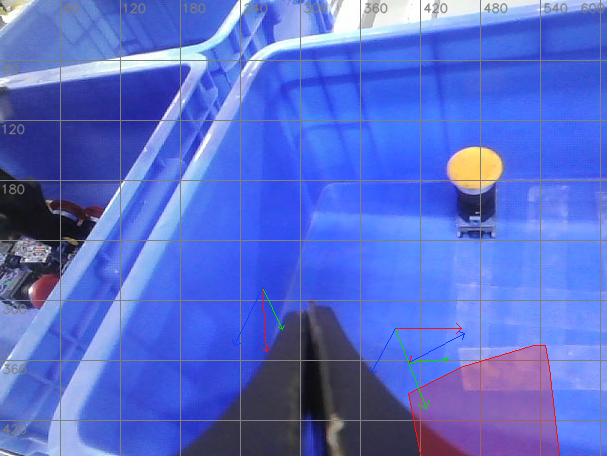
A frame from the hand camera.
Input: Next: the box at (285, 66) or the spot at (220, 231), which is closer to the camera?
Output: spot at (220, 231)
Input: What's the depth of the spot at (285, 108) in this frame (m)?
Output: 0.390
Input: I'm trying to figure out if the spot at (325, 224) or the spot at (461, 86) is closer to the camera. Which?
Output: spot at (461, 86)
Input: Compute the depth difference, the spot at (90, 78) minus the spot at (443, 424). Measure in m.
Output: 0.135
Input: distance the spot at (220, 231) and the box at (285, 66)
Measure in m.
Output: 0.147
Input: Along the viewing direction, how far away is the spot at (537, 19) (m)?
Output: 0.289
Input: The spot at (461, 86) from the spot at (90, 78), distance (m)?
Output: 0.336
